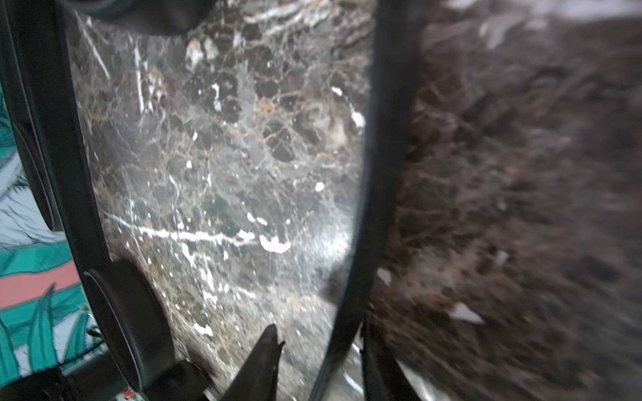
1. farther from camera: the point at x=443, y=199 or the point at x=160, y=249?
the point at x=160, y=249
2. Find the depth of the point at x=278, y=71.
~0.095 meters
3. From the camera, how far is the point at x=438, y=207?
~0.072 meters
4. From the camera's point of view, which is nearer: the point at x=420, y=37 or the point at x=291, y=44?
the point at x=420, y=37
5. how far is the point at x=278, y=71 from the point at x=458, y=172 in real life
~0.078 meters
